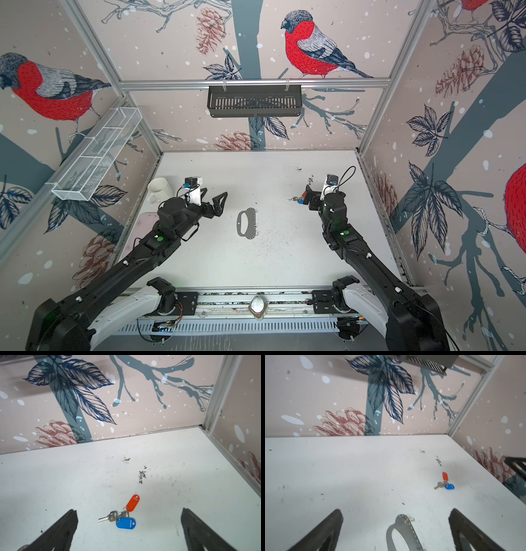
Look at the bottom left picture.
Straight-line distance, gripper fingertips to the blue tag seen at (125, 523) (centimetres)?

20.9 centimeters.

